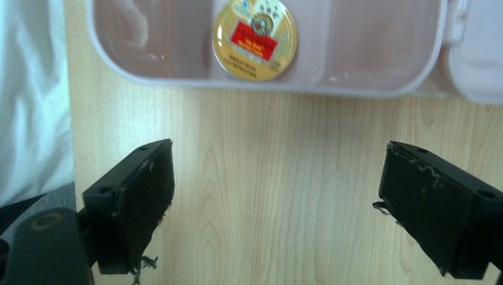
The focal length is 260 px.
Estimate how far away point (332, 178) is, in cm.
26.4
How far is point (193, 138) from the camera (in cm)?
24.3
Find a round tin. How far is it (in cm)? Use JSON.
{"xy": [254, 29], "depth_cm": 21.9}
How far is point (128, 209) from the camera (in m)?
0.065
